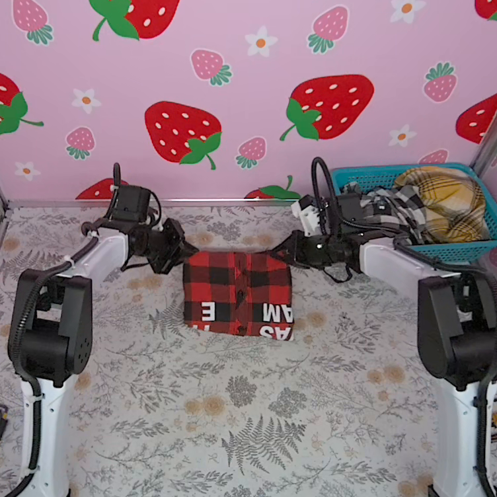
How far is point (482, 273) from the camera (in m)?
0.611
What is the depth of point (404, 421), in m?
0.884
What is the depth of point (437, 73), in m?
1.006
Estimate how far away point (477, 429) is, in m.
0.617
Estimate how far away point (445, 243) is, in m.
1.081
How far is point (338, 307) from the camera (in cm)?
103.9
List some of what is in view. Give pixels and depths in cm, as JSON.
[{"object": "white black plaid shirt", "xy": [399, 208], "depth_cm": 110.0}, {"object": "yellow plaid shirt", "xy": [455, 204], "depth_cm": 108.6}]
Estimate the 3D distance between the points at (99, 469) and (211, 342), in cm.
31.4
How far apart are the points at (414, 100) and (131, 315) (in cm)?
77.2
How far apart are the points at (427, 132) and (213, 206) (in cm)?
53.1
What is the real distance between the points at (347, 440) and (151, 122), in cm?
77.3
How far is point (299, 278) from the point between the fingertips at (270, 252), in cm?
10.7
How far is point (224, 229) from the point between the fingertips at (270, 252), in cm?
18.2
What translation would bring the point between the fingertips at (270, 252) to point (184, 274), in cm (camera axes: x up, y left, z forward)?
-4.4, 18.2, -6.0
